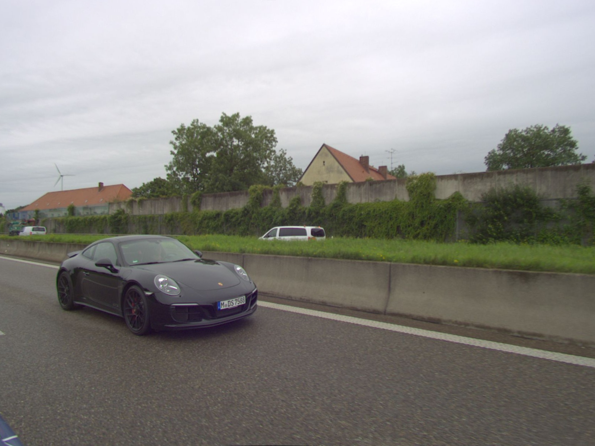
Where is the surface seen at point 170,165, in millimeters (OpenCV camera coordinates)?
(-16961, -7528, 48498)

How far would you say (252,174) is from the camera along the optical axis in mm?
46073

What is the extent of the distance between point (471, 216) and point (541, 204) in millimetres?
4405

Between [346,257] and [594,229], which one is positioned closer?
[346,257]

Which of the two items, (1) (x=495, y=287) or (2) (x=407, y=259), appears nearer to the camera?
(1) (x=495, y=287)

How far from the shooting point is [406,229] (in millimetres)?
31503

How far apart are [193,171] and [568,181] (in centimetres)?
4062

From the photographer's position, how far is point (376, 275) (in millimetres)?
6324

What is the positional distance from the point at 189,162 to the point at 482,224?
36.2 meters

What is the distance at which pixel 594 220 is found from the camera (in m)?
25.1

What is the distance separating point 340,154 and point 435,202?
65.2ft

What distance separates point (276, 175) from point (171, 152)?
22006mm

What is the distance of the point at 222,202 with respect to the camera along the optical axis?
4417cm

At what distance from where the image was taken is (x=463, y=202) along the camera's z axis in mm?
29466

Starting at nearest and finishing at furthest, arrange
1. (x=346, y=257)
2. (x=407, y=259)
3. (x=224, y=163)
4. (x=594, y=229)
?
(x=407, y=259) < (x=346, y=257) < (x=594, y=229) < (x=224, y=163)

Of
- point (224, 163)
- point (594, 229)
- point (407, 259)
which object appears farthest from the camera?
point (224, 163)

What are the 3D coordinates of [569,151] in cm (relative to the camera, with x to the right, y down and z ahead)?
(4727, -1217, 6797)

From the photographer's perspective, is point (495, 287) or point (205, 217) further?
point (205, 217)

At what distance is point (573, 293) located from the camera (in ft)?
15.6

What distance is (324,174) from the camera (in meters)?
44.5

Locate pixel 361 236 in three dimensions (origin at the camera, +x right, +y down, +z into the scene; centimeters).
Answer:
(162, 35, 956)

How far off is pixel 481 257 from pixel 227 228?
3901 cm

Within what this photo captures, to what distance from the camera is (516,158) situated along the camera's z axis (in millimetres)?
68521
